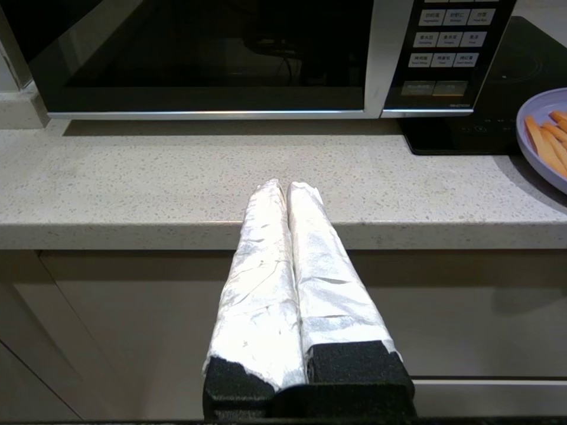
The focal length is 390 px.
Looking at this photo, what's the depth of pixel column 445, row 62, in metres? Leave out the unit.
0.409
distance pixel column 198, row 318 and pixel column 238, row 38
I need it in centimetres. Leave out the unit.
34.4
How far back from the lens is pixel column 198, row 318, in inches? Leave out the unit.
19.8
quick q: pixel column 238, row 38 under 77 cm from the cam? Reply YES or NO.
YES
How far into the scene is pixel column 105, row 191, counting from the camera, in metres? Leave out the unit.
0.397
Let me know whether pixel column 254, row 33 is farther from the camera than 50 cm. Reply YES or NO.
NO
